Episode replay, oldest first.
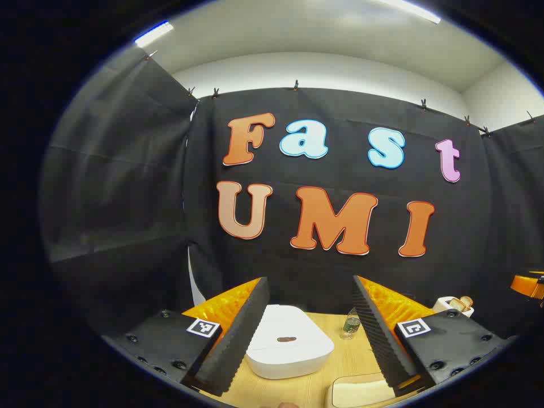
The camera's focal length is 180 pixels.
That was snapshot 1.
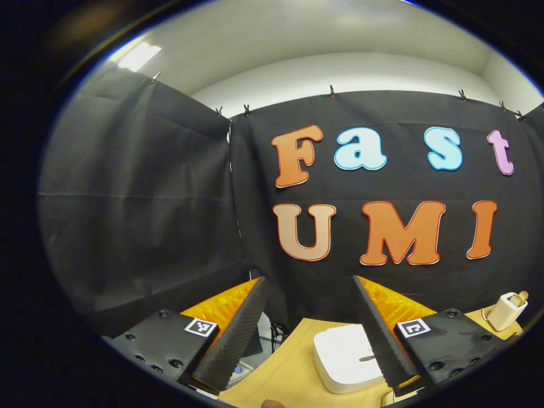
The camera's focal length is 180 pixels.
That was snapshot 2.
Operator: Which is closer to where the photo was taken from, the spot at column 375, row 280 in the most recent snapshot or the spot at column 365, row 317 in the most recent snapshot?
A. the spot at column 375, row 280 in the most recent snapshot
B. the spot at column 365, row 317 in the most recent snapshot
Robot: B
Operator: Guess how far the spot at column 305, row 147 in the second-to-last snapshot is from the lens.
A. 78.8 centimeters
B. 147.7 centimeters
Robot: A
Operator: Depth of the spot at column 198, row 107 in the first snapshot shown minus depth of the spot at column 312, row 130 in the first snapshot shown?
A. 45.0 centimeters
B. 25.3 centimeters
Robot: B
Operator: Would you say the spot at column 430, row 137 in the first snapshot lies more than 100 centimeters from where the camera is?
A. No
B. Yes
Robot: A
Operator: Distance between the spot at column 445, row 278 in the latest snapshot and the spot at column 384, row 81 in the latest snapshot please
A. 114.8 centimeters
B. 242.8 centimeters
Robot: A
